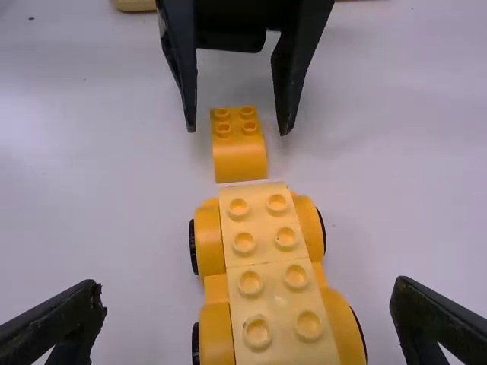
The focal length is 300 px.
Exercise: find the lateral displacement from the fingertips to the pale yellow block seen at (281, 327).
Right by 0.4 in.

